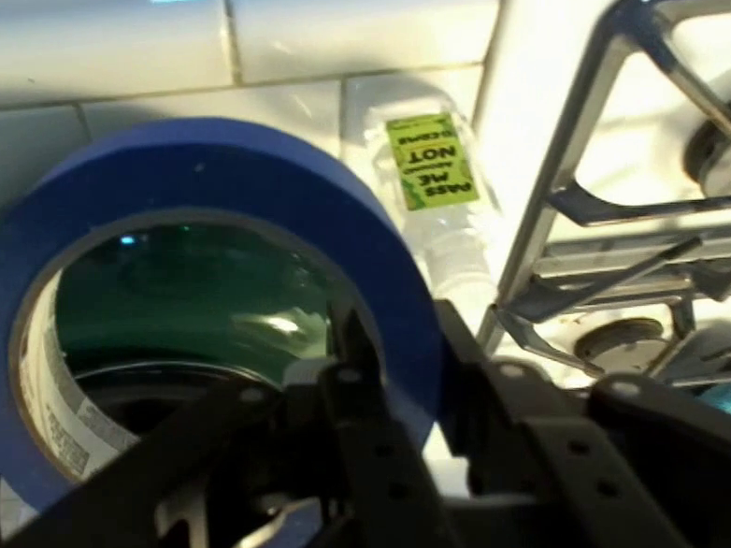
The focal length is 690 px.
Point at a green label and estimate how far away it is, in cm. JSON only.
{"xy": [426, 146], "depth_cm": 28.7}
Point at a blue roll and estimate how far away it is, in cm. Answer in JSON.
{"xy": [180, 169], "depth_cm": 12.3}
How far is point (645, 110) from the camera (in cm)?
35.0
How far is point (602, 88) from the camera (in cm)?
30.4
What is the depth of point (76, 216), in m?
0.13
